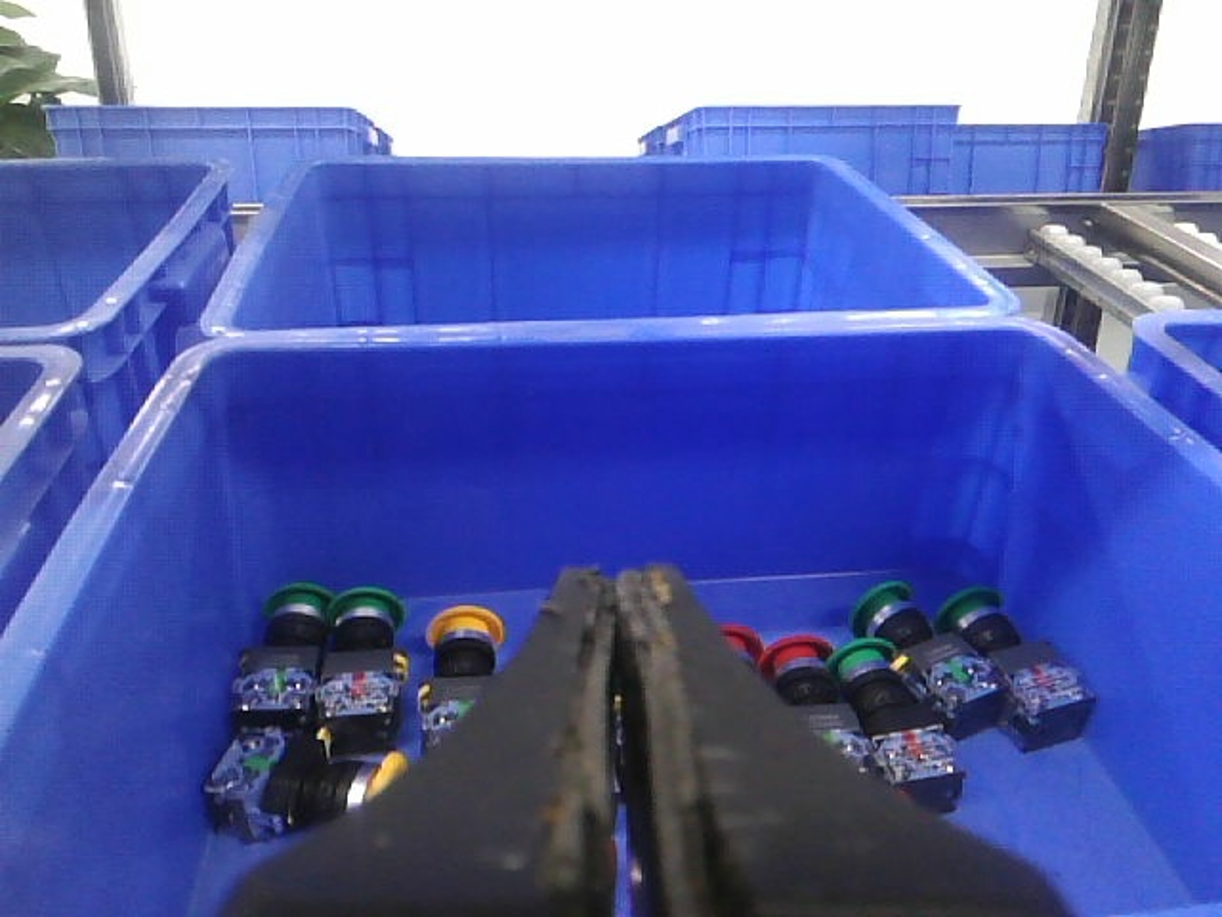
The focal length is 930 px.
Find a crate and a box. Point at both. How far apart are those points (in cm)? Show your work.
Crate: pixel (260, 142), depth ≈ 132.0 cm
Box: pixel (375, 243), depth ≈ 73.4 cm
Difference across the image ≈ 39.5 cm
Depth difference = 132.0 - 73.4 = 58.6 cm
Straight-line distance = √(difference across the image² + depth difference²) = √(39.5² + 58.6²) = 70.7 cm
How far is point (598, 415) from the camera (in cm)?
47.1
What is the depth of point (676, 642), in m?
0.101
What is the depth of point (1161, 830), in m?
0.400
